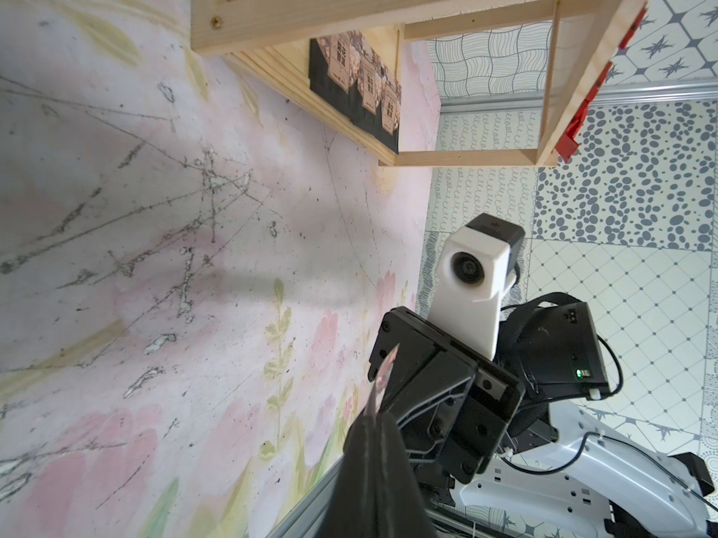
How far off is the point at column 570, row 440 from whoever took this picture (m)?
0.288 meters

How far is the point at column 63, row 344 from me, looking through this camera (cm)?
14.0 centimeters

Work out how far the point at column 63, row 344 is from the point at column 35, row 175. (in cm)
6.7 centimeters

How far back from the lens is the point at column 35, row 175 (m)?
0.125 meters

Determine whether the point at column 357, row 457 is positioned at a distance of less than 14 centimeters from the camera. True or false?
true

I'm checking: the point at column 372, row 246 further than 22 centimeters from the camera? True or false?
true

